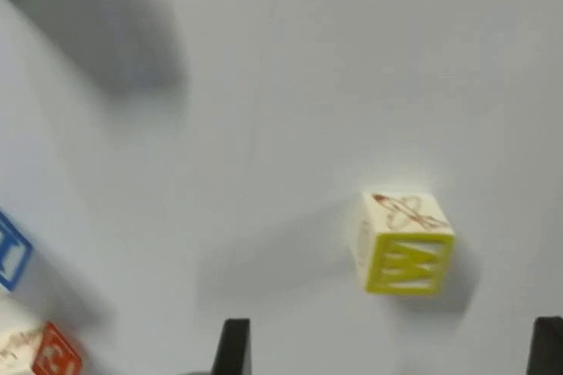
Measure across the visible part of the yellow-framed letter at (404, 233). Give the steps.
Actual size ≈ 4.4 cm
Endpoints: (401, 296), (406, 192)
Size in the image = √((406 - 401)² + (296 - 192)²) = 104 px
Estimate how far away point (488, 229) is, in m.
0.250
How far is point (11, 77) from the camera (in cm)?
19.3
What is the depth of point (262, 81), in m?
0.201
